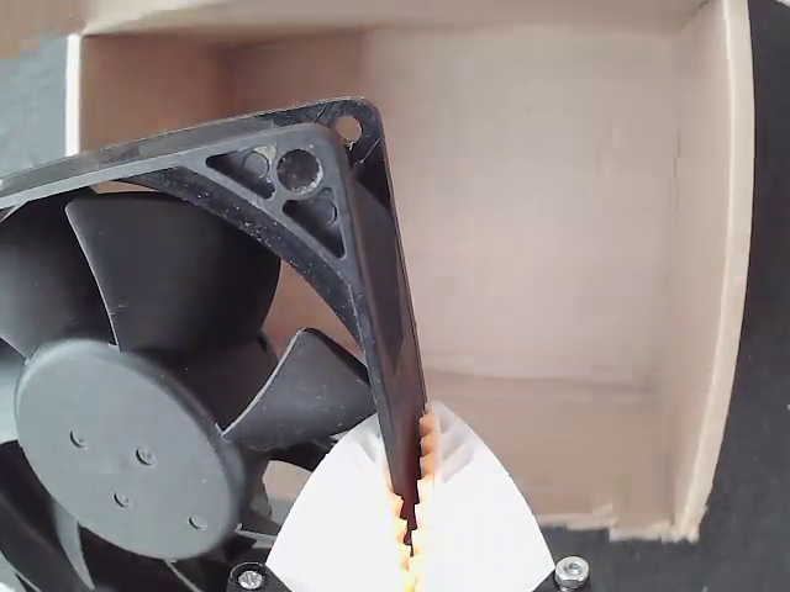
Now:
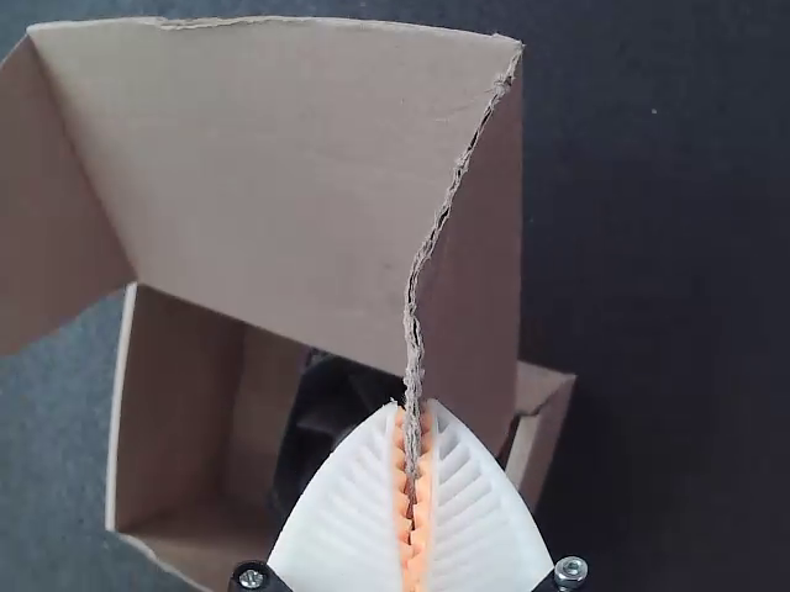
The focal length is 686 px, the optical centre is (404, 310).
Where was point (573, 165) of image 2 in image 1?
out of view
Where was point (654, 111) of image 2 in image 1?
out of view
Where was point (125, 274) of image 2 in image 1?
[60, 21]
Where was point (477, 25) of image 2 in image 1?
out of view
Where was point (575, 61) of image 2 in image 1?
out of view
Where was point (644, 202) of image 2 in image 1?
out of view
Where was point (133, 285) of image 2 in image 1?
[74, 38]
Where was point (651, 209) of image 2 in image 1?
out of view
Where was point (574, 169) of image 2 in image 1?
out of view
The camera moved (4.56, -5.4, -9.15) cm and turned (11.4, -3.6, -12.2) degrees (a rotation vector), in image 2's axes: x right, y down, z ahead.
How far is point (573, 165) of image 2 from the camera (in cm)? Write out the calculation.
Same point in image 1: out of view, so can't triangulate
Depth ≈ 29.2 cm
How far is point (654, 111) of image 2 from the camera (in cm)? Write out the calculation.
Same point in image 1: out of view, so can't triangulate
Depth ≈ 27.7 cm
